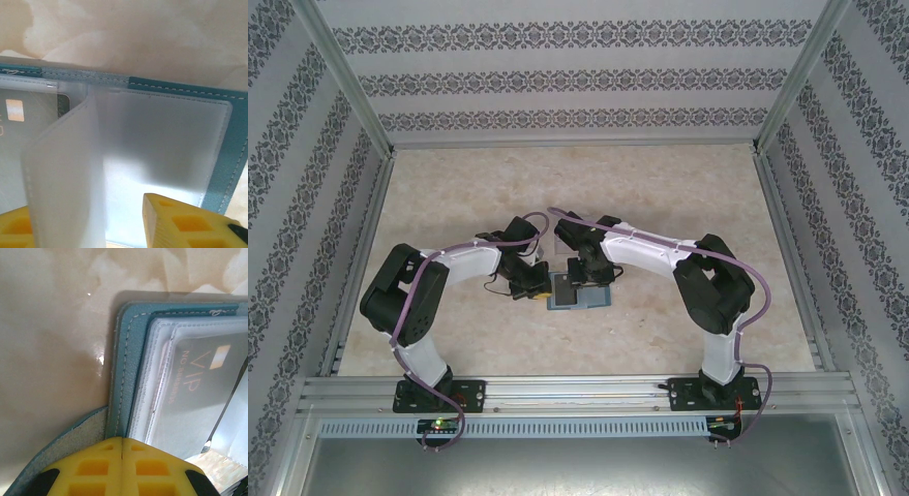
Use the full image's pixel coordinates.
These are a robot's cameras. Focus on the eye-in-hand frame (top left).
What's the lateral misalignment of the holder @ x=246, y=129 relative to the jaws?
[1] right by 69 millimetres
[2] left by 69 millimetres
1
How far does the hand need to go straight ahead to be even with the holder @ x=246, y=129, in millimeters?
20 millimetres.
